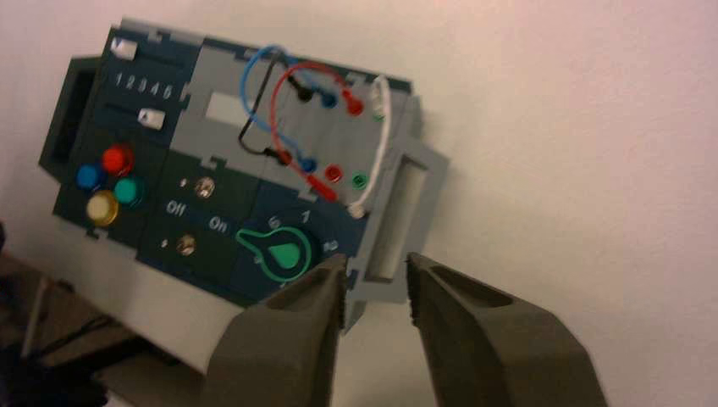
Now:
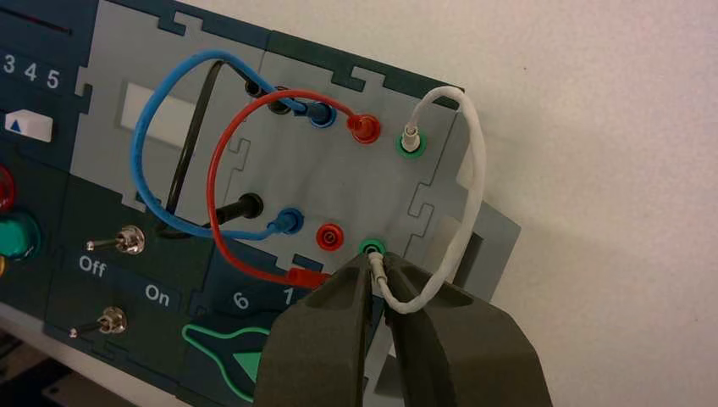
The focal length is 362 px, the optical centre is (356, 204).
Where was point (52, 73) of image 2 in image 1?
[167, 89]
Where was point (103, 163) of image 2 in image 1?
[192, 140]
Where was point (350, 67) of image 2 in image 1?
[346, 73]
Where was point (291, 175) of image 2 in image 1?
[310, 137]
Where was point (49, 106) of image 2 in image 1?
[163, 107]
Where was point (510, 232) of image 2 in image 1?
[442, 162]
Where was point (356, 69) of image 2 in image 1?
[349, 74]
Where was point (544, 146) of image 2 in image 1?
[482, 133]
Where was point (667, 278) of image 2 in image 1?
[578, 221]
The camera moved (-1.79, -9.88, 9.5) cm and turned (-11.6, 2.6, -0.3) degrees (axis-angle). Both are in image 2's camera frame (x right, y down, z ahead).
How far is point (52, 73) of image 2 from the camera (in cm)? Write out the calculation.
Match in image 1: (167, 89)
Lens distortion: small
Corrected for the turn = (167, 89) rotated by (11.6, -2.6, 0.3) degrees = (127, -4)
Parallax in y = -4 − 73 = -77 px
Pixels from centre = -4 − 204 = -208 px
Depth = (focal length × move down − pixels from centre × move ahead) ÷ parallax = (362 × (-9.88) − (-208) × 9.5) ÷ (-77) = (-3576.56 − (-1976)) ÷ (-77) = -1600.56 ÷ (-77) = 20.8 cm
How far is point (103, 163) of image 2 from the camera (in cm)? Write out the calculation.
Match in image 1: (192, 140)
Lens distortion: small
Corrected for the turn = (192, 140) rotated by (11.6, -2.6, 0.3) degrees = (162, 57)
Parallax in y = 57 − 163 = -106 px
Pixels from centre = 57 − 204 = -147 px
Depth = (focal length × move down − pixels from centre × move ahead) ÷ parallax = (362 × (-9.88) − (-147) × 9.5) ÷ (-106) = (-3576.56 − (-1396.5)) ÷ (-106) = -2180.06 ÷ (-106) = 20.6 cm
